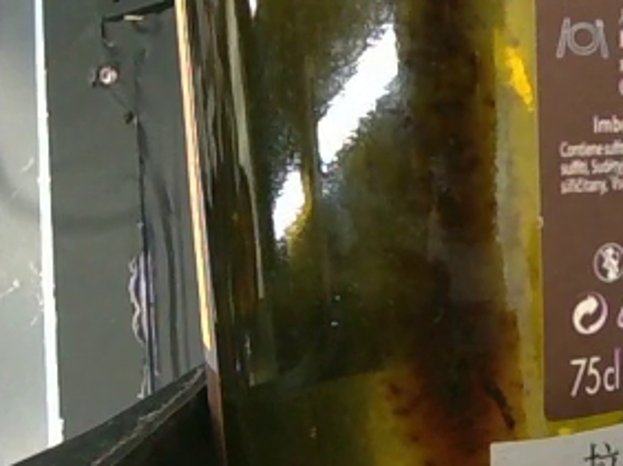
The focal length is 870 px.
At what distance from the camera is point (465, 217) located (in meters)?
0.087

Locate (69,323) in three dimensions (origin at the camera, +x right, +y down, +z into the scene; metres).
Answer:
(-0.122, 0.047, 0.471)

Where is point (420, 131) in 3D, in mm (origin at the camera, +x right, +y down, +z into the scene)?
(11, -10, 87)

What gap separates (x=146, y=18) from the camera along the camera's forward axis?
0.471m

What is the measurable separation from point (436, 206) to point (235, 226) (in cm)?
2.4

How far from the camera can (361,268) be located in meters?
0.091

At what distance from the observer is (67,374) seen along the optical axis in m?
0.467

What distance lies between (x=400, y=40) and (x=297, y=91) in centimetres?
1.2

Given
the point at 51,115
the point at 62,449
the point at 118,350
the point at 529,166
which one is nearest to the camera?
the point at 529,166

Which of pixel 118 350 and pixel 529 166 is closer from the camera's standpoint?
pixel 529 166

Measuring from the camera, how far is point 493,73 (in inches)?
3.39

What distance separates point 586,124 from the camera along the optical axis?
88 millimetres

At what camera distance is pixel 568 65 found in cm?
8.7

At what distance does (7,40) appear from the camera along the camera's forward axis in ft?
1.721

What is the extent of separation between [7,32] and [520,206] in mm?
489

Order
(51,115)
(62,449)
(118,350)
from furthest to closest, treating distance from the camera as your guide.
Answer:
(51,115) → (118,350) → (62,449)

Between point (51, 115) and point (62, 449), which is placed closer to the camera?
point (62, 449)

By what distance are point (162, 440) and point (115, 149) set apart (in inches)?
14.66

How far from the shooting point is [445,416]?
0.090 metres

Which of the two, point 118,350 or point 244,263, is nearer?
point 244,263

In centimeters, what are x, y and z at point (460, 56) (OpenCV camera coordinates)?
(1.5, -1.8, 8.6)
